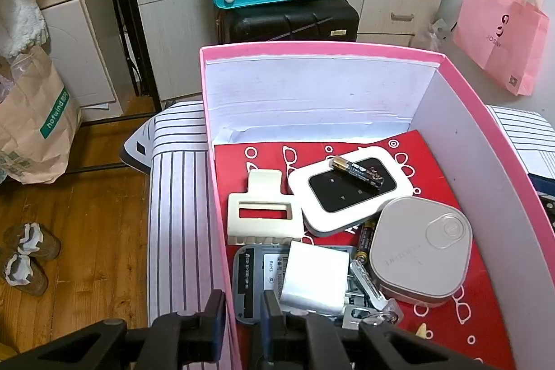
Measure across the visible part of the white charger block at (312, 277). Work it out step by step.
Physical size ≈ 4.1 cm
Edge pixels: (285, 272), (347, 285)
Apparent size = √((347 - 285)² + (285 - 272)²) = 63 px
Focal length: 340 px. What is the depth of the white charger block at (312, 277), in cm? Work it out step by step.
Distance = focal length · physical size / apparent size = 340 · 4.1 / 63 = 22.1 cm
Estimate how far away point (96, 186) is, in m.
1.109
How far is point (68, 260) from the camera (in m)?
0.978
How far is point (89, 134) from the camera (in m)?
1.226
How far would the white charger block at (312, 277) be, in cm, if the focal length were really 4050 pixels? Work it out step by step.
Distance = focal length · physical size / apparent size = 4050 · 4.1 / 63 = 263.6 cm
